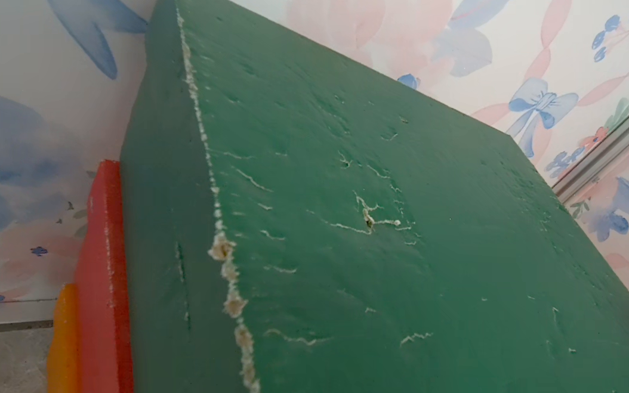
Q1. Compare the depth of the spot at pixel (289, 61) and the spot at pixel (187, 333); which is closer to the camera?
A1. The spot at pixel (187, 333)

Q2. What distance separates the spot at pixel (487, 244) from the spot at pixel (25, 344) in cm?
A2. Around 41.6 centimeters

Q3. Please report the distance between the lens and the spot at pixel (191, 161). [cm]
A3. Around 16.3 centimeters

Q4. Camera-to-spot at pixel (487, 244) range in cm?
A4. Around 21.6 centimeters

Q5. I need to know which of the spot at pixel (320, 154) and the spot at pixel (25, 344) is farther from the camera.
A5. The spot at pixel (25, 344)

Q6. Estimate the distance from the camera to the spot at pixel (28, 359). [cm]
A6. Around 40.9 centimeters

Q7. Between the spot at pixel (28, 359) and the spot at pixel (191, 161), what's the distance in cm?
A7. Around 35.0 centimeters

